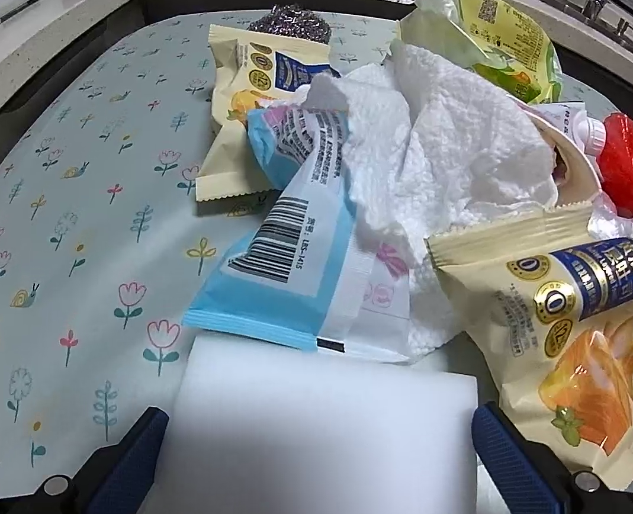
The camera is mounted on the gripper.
**Let me know the depth of pixel (x=71, y=89). In m, please.**
0.285 m

**distance from camera to pixel (x=591, y=132), in m?**
0.187 m

**Find the distance between pixel (x=248, y=260) and pixel (x=284, y=163). In m, please.**
0.049 m

**How far back from the lens is pixel (x=284, y=163), in m?**
0.142 m

**From the camera's viewpoint, is pixel (x=307, y=195) closer in than pixel (x=137, y=132)? Yes or no?**
yes

**Depth reading at pixel (x=248, y=260), in m?**
0.112 m

**Say the depth of pixel (x=475, y=384). In m, please.**
0.117 m

**Based on this photo, what's the distance between pixel (x=71, y=89) and pixel (x=591, y=132), in m?**
0.457 m

